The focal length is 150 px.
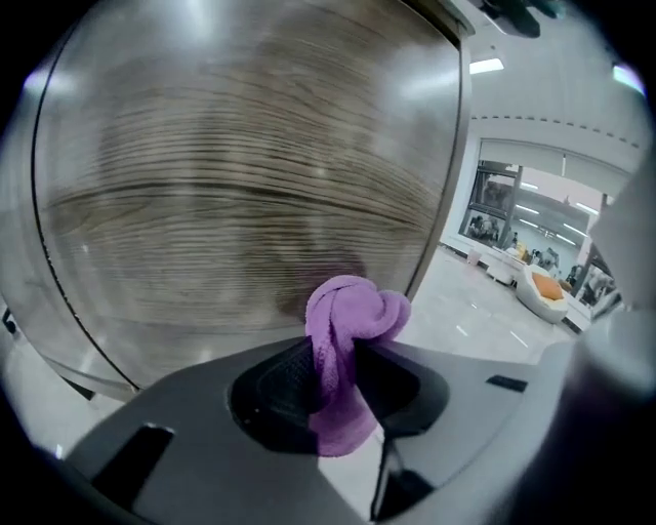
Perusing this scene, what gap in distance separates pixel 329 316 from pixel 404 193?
0.103m

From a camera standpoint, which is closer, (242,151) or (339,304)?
(242,151)

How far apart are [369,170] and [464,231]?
12.922 ft

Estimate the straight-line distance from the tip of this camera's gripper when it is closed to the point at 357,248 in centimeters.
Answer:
6.4

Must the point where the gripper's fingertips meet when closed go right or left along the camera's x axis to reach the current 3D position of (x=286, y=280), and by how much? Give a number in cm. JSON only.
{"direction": "left", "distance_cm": 3.8}

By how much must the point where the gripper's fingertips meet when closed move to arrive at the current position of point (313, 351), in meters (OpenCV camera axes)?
(-0.019, 0.001, -0.023)

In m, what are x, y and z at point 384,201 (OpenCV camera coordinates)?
(0.038, -0.043, 0.102)

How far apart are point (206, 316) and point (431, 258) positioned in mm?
211

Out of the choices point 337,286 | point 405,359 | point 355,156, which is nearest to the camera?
point 405,359

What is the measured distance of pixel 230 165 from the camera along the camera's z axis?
0.201 ft

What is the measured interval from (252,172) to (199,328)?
4.99 inches

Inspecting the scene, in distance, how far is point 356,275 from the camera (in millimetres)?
122

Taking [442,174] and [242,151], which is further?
[442,174]

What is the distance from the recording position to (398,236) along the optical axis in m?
0.121

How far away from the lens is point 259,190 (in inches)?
2.85

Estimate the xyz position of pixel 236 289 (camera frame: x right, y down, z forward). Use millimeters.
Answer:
(-62, 18, 92)

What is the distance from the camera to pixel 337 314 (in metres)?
0.092

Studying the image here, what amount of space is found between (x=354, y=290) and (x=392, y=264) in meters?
0.054

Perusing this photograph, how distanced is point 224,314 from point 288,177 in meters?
0.101

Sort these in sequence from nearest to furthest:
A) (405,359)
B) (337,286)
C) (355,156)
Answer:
(405,359) → (355,156) → (337,286)

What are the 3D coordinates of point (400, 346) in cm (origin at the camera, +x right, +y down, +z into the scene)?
(3.8, 4.6, 7.5)

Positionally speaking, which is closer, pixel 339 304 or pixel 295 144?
pixel 295 144

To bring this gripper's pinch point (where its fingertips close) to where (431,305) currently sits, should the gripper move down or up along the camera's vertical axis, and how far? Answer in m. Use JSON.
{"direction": "down", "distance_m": 0.239}

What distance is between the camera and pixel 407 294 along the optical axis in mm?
164

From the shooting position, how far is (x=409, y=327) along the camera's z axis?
70.8 cm

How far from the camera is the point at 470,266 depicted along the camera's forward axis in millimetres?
2109

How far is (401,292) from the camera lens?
6.21 inches
